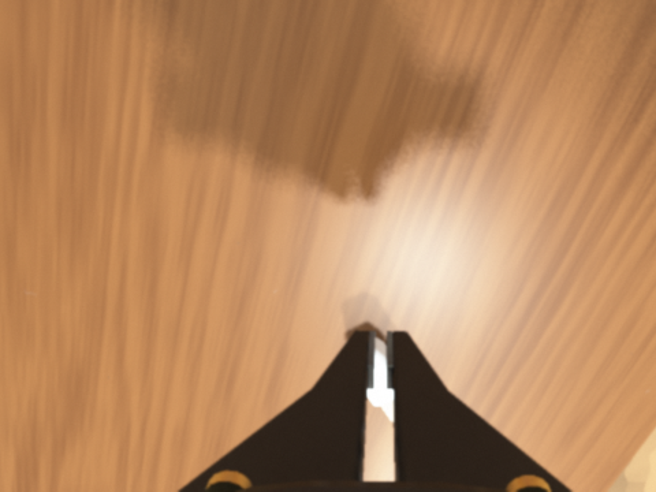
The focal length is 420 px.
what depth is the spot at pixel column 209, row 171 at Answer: 14.4 cm
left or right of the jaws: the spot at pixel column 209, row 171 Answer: left
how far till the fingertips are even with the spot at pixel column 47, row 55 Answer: 4.9 cm
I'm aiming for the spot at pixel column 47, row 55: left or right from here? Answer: left
